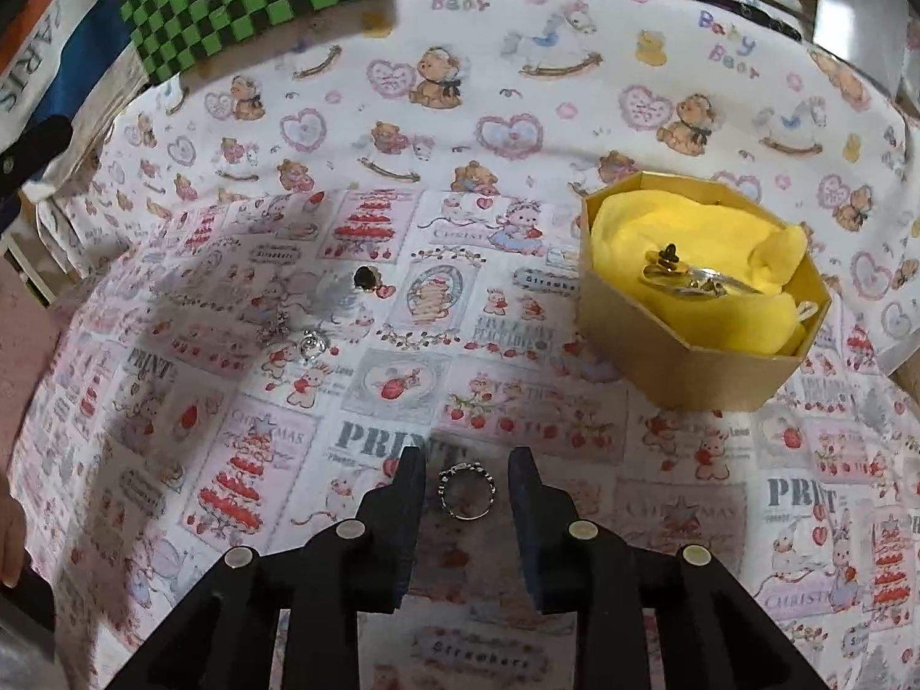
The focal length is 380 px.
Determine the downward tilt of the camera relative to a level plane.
About 54 deg.

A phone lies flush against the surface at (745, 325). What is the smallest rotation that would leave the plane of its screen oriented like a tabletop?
About 52 deg.

